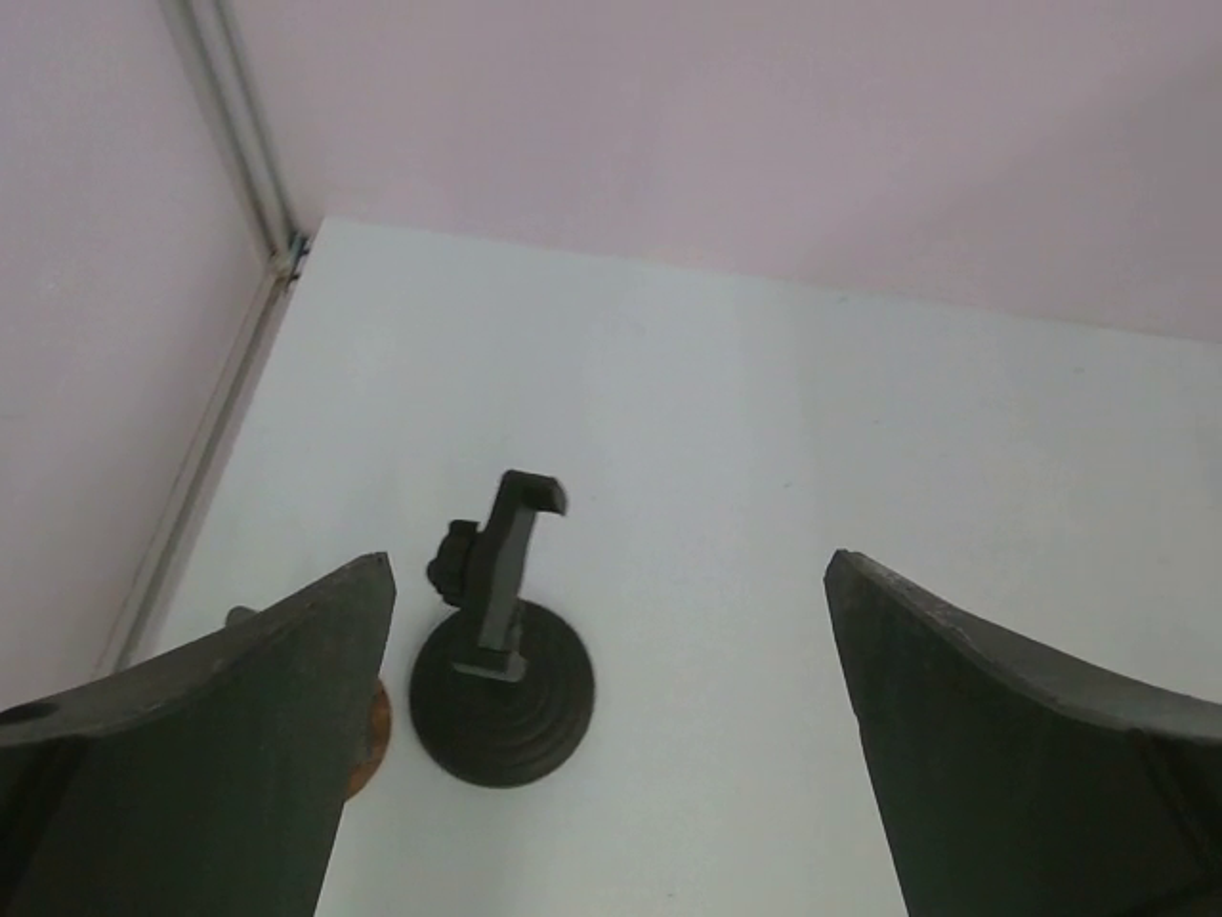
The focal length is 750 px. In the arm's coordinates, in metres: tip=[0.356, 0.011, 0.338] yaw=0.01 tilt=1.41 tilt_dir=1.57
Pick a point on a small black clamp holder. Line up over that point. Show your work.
Small black clamp holder: at (506, 717)
Spot straight below the gripper: (560, 779)
Error right in the picture: about -0.033 m
Error up in the picture: about 0.031 m
Picture right, in the arm's axes = (cos(yaw), sin(yaw)) = (cos(0.01), sin(0.01)) = (1.000, 0.010)
Picture up, in the arm's axes = (-sin(yaw), cos(yaw)) = (-0.010, 1.000)
Move = error right * picture right + error up * picture up = -0.033 * (1.000, 0.010) + 0.031 * (-0.010, 1.000) = (-0.033, 0.031) m
Goal = tip + move = (0.356, 0.011) + (-0.033, 0.031) = (0.323, 0.042) m
Length of the move = sqrt((-0.033)^2 + 0.031^2) = 0.045 m
Lined up to begin with (within 0.02 m)? 0.045 >= 0.02, so no
